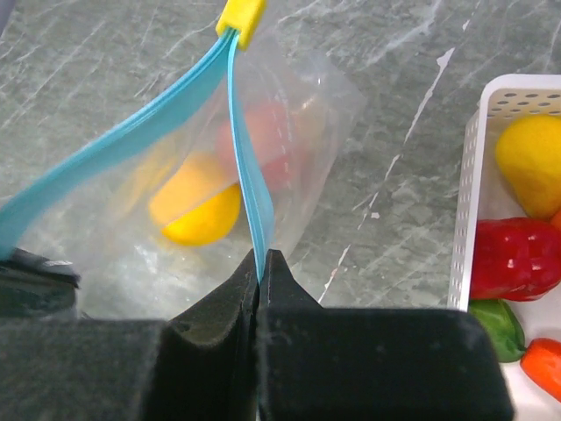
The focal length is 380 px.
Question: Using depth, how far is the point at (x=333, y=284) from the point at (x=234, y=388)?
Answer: 13.1 inches

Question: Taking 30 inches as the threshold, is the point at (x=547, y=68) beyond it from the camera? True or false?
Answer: false

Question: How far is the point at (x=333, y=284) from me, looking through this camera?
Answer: 15.0 inches

